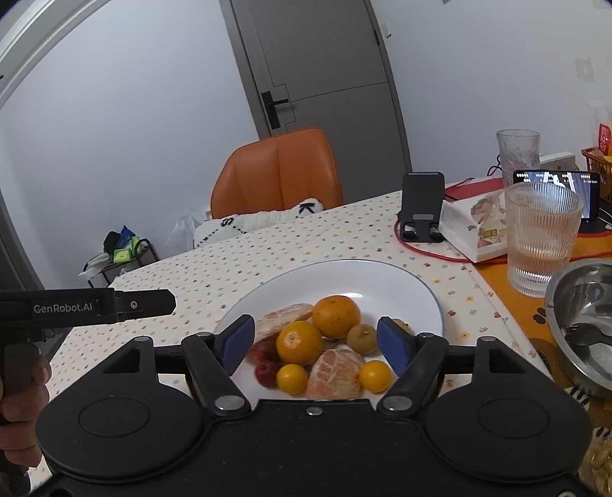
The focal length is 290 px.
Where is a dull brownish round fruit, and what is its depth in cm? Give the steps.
Position in the image: (362, 338)
Endpoints: (362, 323), (362, 355)
Apparent size = 355 - 323 = 32 px
Physical size ≈ 2.7 cm
Distance from the camera = focal length · physical size / apparent size = 290 · 2.7 / 32 = 24.5 cm
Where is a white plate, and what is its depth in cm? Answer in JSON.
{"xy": [382, 279], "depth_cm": 28.1}
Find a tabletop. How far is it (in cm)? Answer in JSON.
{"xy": [291, 245], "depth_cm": 48.3}
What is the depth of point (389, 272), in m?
0.278
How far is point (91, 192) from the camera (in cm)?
163.2
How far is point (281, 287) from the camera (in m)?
0.314
